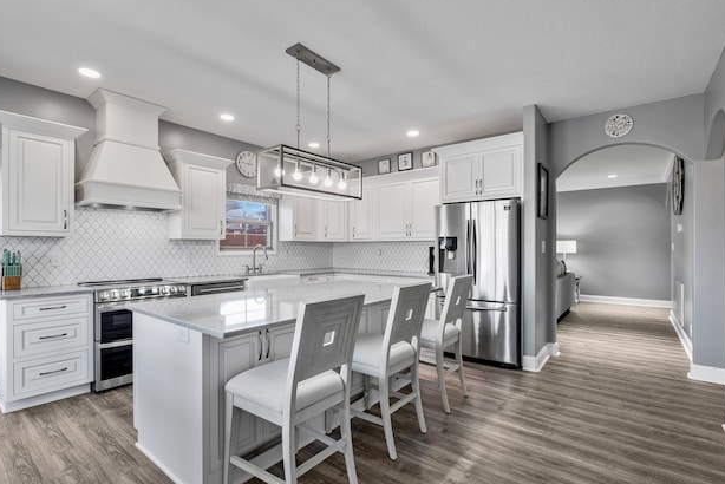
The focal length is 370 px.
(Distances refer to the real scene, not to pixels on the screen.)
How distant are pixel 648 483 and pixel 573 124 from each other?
3.53 meters

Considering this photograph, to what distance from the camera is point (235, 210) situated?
5.13 metres

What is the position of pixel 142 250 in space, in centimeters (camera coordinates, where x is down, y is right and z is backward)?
(10, -241, -406)

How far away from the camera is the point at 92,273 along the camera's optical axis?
3.69 metres

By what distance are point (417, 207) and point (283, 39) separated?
3053mm

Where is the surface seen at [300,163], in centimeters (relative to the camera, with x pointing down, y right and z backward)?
(-59, -47, -281)

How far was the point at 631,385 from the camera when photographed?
11.3 feet

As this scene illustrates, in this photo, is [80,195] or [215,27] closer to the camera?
[215,27]

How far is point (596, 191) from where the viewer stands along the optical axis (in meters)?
8.59

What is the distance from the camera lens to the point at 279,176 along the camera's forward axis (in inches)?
104

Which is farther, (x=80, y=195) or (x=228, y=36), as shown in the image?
(x=80, y=195)

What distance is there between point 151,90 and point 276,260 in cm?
279

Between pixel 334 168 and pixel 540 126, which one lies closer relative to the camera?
pixel 334 168

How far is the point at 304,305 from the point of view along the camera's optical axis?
1577 mm

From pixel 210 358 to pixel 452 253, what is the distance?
10.1 ft

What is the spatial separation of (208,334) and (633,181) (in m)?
9.27

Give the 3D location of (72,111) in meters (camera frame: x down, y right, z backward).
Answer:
(-1.26, -2.79, -3.58)

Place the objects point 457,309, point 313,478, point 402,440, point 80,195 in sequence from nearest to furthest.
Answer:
point 313,478 < point 402,440 < point 457,309 < point 80,195

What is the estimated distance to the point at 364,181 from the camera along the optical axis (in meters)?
5.82

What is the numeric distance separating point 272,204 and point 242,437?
159 inches

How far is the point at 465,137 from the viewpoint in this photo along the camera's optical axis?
16.4ft

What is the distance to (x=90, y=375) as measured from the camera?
10.6 feet

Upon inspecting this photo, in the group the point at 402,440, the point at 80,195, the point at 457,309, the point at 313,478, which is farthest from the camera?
the point at 80,195
